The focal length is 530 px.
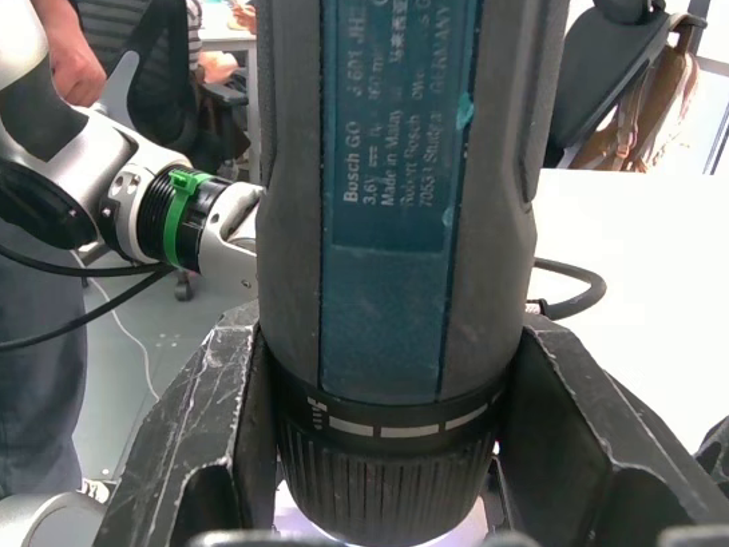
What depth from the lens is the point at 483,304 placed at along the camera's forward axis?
0.065 metres

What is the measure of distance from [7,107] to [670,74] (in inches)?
48.51

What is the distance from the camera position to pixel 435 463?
7.6 cm

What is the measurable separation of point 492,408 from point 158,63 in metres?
1.328

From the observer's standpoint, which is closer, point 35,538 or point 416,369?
point 416,369

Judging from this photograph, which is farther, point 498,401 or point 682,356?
point 682,356

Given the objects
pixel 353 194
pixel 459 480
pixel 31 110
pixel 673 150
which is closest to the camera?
pixel 353 194

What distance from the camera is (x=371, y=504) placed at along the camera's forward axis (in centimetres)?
8.0

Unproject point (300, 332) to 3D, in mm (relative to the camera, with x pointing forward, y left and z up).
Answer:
(67, 8, -8)

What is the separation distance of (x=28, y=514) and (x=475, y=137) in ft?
1.063

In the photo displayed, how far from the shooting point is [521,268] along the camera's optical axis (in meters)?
0.066

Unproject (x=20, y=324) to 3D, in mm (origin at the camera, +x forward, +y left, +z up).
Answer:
(631, 427, -64)

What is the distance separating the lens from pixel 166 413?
61 mm

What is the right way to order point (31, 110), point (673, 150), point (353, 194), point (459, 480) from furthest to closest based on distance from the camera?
point (673, 150), point (31, 110), point (459, 480), point (353, 194)

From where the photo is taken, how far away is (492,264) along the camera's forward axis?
0.063 m

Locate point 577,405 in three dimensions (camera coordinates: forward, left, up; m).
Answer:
(0.062, -0.025, -0.015)

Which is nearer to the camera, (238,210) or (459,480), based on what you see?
(459,480)

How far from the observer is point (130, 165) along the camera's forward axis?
0.274 metres

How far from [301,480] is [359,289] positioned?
39 mm

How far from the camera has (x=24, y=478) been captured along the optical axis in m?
0.799

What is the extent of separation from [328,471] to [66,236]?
0.844 feet

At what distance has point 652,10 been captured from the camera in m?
1.077
